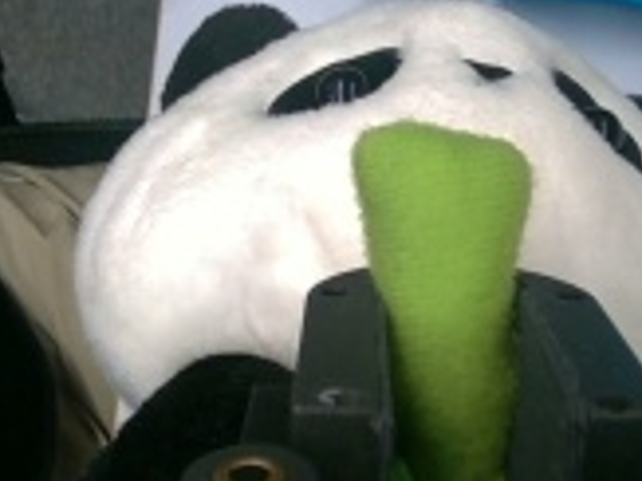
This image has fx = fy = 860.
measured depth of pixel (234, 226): 13.0 cm
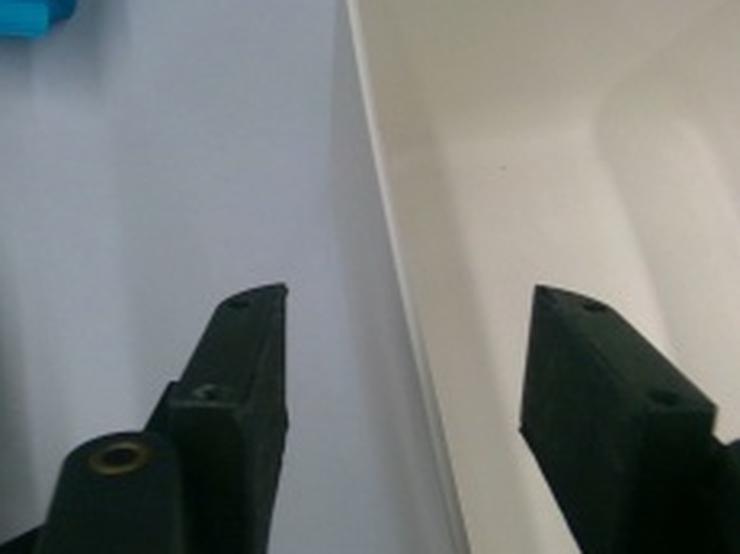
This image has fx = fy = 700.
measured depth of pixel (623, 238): 28.3 cm
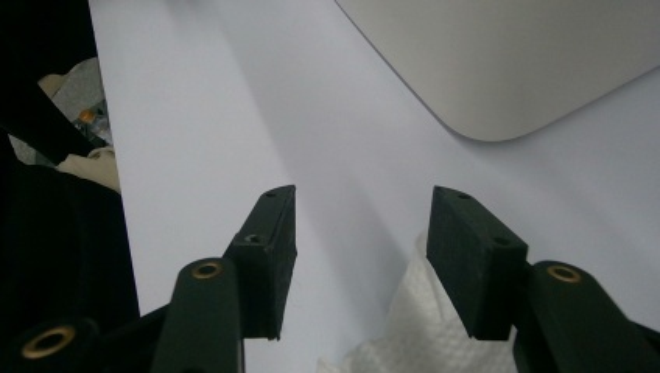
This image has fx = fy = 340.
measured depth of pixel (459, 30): 22.2 cm
